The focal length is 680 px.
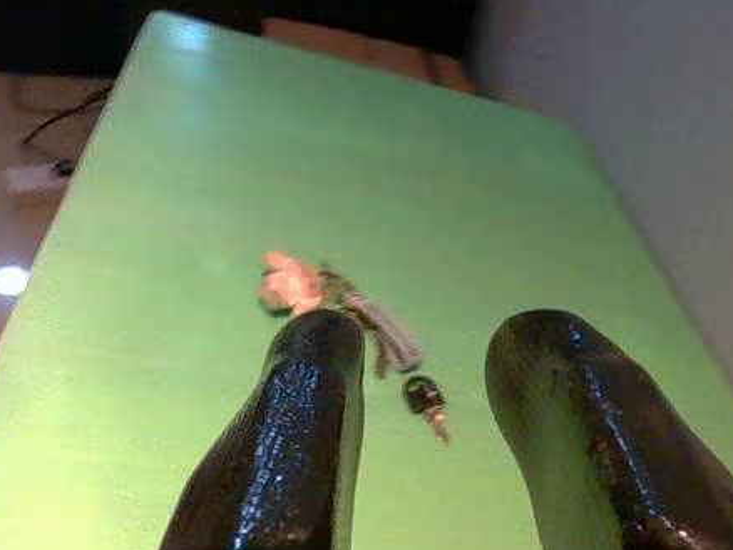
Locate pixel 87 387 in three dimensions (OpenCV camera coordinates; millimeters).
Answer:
(-135, 55, 330)

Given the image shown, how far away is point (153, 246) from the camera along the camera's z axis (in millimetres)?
419

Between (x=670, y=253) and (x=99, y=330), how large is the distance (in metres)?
0.453

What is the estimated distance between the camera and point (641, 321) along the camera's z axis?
514mm

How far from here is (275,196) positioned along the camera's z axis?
49.6 centimetres

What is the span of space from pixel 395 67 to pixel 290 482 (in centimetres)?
98.1

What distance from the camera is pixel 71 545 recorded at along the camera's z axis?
0.887ft

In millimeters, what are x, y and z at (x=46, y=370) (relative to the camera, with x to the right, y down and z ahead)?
(-155, 47, 330)

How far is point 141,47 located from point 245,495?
0.627 meters

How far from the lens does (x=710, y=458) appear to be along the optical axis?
66 millimetres

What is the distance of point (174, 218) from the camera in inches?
17.58

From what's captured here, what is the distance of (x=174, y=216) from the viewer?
17.63 inches

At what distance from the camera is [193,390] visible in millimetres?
344

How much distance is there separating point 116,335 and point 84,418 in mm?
56

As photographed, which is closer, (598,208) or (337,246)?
(337,246)

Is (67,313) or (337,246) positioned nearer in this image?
(67,313)

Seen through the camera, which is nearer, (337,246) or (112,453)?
(112,453)
